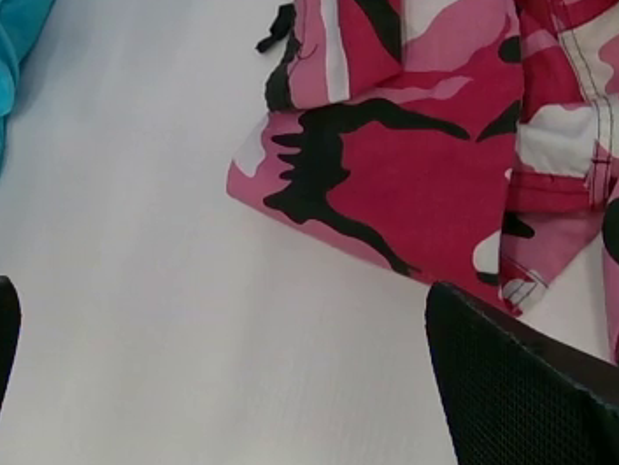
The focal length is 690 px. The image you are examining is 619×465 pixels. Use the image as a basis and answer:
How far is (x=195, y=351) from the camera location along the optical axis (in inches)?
20.17

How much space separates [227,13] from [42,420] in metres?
0.383

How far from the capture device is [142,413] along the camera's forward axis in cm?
51.3

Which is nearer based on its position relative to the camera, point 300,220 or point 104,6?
point 300,220

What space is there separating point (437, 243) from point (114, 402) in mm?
280

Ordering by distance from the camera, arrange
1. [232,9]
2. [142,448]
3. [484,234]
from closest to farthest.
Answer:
[484,234], [142,448], [232,9]

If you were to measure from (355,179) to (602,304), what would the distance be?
0.546ft

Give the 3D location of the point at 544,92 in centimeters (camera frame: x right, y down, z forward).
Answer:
(14.2, -8.6, 43.2)

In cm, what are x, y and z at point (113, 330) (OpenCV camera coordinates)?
(-16.0, 8.0, 54.6)

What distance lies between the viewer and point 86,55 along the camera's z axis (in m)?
0.659

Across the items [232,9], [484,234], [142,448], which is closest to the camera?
[484,234]

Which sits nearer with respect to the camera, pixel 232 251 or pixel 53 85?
pixel 232 251

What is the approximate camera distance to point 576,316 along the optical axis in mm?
424

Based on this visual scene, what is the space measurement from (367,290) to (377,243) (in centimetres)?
4.6

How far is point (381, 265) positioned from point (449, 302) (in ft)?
1.055

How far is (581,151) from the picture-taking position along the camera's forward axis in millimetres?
408

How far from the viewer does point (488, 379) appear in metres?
0.118

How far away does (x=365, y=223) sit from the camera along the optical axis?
1.472 feet

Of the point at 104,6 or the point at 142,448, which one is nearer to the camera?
the point at 142,448

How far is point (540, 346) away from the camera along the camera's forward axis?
0.361 ft

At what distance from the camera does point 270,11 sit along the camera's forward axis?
58.4 cm

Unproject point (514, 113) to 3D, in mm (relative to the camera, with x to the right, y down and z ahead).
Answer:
(120, -71, 419)

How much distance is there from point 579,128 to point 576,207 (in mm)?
48
